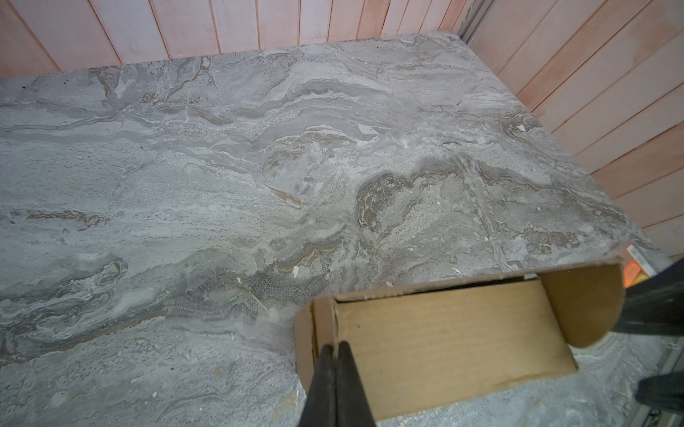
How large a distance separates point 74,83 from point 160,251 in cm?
26.6

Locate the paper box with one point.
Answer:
[444,343]

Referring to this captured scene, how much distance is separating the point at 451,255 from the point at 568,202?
0.290 m

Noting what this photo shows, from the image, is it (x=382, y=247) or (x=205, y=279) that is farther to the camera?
(x=382, y=247)

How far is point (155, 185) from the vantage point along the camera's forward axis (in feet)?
0.931

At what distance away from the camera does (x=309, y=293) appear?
0.269 m

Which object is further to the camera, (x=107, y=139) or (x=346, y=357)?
(x=107, y=139)

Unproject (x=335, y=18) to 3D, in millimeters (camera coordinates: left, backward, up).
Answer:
(0, -454, 355)

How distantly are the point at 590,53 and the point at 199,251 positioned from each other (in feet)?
2.498

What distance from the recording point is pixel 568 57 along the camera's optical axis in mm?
497

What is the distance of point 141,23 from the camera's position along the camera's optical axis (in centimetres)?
33.0

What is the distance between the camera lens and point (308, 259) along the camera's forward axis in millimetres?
285

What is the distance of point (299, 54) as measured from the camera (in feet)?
1.439

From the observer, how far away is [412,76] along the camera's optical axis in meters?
0.487

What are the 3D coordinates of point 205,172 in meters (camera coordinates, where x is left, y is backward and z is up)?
(0.166, -0.303, 0.054)

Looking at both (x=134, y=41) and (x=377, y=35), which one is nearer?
(x=134, y=41)

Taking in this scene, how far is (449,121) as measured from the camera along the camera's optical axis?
0.454 meters

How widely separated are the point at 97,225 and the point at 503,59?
0.833 m
